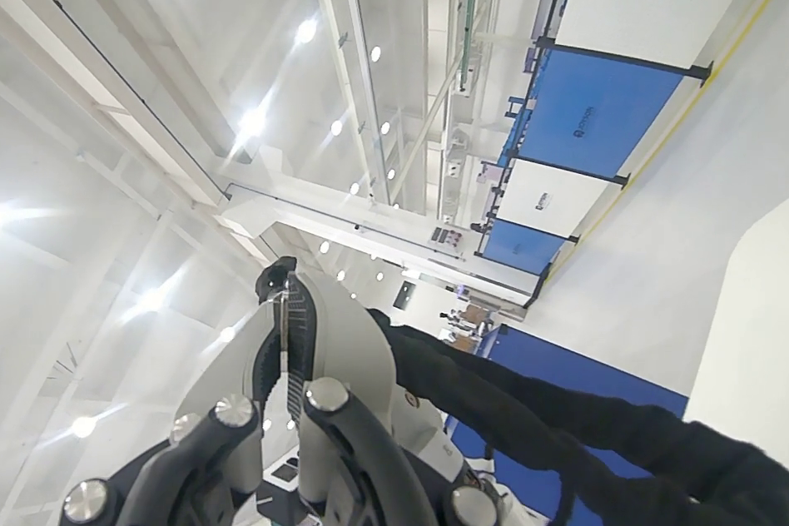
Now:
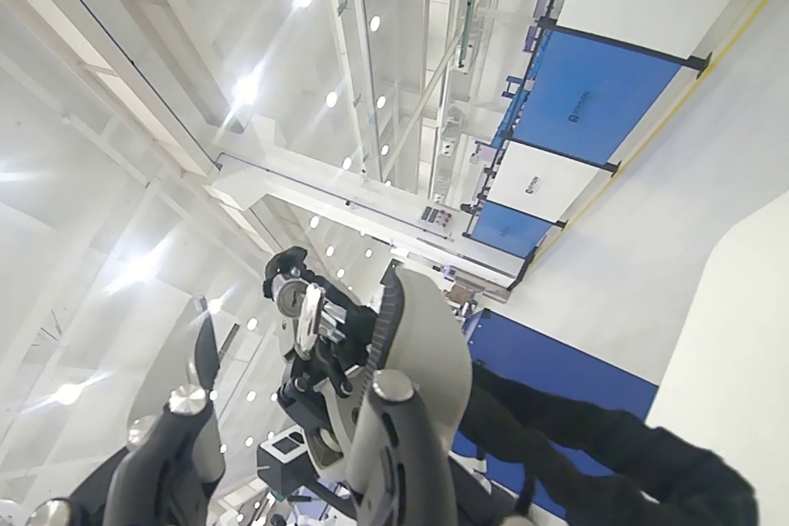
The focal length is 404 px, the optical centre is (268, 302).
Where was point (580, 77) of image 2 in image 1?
[583, 94]
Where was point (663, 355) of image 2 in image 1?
[691, 365]
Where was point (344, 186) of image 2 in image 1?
[353, 210]
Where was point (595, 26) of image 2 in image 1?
[594, 42]
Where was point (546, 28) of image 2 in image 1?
[545, 48]
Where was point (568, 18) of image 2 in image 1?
[567, 37]
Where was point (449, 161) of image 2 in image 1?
[456, 182]
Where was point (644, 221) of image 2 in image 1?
[660, 232]
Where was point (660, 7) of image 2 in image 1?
[657, 20]
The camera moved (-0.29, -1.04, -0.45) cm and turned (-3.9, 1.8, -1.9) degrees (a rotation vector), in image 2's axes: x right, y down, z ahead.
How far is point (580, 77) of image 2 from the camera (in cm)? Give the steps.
Match in image 1: (583, 94)
Lens distortion: too large to triangulate
Estimated depth ~ 299.9 cm
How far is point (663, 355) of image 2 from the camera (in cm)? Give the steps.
Match in image 1: (691, 365)
Lens distortion: too large to triangulate
Estimated depth ~ 171.0 cm
